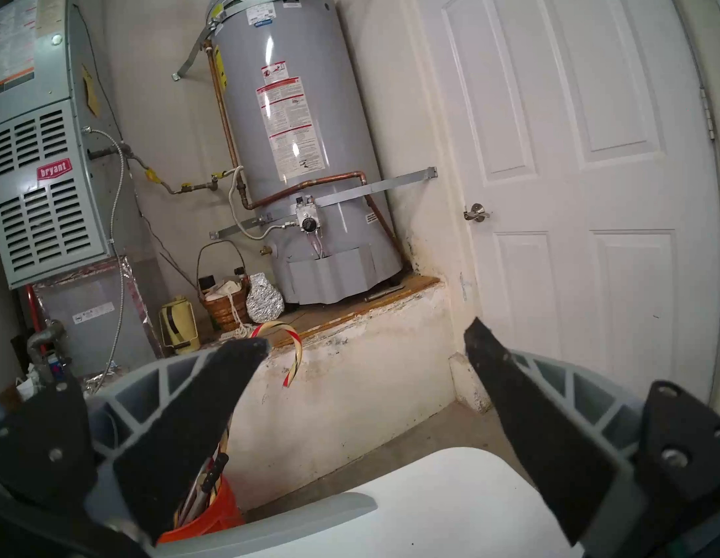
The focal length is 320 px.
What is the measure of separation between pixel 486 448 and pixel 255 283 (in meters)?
1.159

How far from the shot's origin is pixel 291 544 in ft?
0.760

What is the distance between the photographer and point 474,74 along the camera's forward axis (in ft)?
3.099

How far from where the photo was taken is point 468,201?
3.863 ft

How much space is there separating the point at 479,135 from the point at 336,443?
1.269 metres

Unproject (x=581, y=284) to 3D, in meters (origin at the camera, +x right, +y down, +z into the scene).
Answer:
(0.644, 0.022, 0.872)

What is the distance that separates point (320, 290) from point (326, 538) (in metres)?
1.045

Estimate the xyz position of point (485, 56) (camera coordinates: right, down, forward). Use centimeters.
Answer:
(38.8, -68.5, 88.1)

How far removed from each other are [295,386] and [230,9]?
5.016ft

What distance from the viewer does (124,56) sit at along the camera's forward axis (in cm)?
137.1

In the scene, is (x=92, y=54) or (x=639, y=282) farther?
(x=92, y=54)

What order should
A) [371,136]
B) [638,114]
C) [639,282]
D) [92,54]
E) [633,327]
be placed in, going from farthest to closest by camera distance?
[371,136] → [92,54] → [633,327] → [639,282] → [638,114]

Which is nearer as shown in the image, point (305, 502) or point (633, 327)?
point (633, 327)

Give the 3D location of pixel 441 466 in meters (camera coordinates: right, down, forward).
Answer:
(0.072, 0.168, 0.277)

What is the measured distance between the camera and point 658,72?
0.498 metres

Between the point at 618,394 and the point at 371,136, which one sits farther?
the point at 371,136

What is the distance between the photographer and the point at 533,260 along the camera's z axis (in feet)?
3.283

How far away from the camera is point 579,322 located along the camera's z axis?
3.007 feet

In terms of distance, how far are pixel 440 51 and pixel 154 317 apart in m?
1.442

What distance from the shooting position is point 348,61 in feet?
4.420

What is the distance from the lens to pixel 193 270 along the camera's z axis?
1648 mm

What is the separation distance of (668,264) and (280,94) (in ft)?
4.473

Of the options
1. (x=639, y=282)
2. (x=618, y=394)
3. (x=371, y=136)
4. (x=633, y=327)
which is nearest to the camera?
(x=618, y=394)
